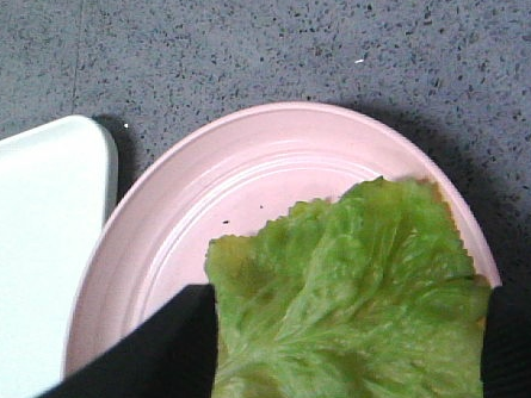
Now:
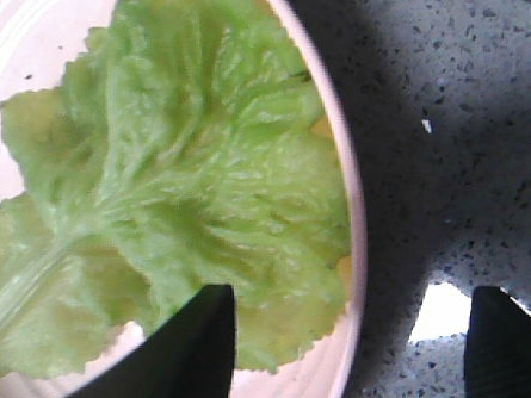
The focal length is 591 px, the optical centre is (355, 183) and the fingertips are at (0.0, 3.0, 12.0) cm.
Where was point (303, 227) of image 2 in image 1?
out of view
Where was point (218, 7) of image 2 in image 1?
[416, 215]
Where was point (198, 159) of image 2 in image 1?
[369, 322]
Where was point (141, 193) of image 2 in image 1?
[316, 339]
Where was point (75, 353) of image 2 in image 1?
out of view
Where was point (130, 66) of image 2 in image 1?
[342, 241]
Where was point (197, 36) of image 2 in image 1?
[394, 230]
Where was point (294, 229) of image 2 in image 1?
out of view
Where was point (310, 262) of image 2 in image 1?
out of view
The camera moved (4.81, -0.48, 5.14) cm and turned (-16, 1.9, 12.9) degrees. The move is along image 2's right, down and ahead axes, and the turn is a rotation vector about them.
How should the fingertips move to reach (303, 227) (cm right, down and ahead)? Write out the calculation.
Match in image 1: out of view, so can't triangulate
Depth ~ 16.0 cm
Right of the camera = (x - centre x) * depth / focal length = (303 - 355) * 16.0 / 591 = -1.4 cm
Down from the camera = (y - centre y) * depth / focal length = (227 - 183) * 16.0 / 591 = 1.2 cm
From the fingertips = (right, down, depth) - fingertips = (-1.4, 1.2, 16.0) - (0.0, 3.0, 12.0) = (-1.4, -1.8, 4.0) cm
Would the fingertips close on that exact spot? no
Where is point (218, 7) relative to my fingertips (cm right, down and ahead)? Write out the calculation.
Match in image 1: (416, 215)
Lens distortion: small
Corrected for the turn = (416, 215) rotated by (16, -1.9, -12.9) degrees = (384, 36)
Disparity in x = 384 - 218 = 166 px
Pixels from centre = 384 - 355 = 29 px
Depth = (focal length * move right - pixels from centre * move ahead) / disparity = (591 * 4.81 - 29 * 5.14) / 166 = (2842.71 - 149.06) / 166 = 2693.65 / 166 = 16.2 cm
Right of the camera = (x - centre x) * depth / focal length = (218 - 355) * 16.2 / 591 = -3.8 cm
Down from the camera = (y - centre y) * depth / focal length = (7 - 183) * 16.2 / 591 = -4.8 cm
From the fingertips = (right, down, depth) - fingertips = (-3.8, -4.8, 16.2) - (0.0, 3.0, 12.0) = (-3.8, -7.8, 4.2) cm
Would the fingertips close on that exact spot? no
